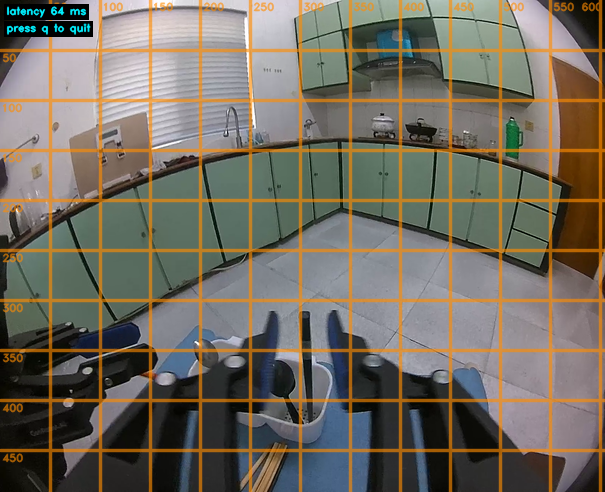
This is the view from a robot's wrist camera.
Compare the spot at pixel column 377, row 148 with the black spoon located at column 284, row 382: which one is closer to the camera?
The black spoon located at column 284, row 382.
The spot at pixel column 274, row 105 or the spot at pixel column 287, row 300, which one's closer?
The spot at pixel column 287, row 300.
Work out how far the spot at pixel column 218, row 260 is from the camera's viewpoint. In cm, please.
155 cm.
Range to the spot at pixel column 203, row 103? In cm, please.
153 cm.
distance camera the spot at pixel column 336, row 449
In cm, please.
22 cm.
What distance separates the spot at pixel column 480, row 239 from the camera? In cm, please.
148 cm.
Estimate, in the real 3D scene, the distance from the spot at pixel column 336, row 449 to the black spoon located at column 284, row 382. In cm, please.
13 cm.
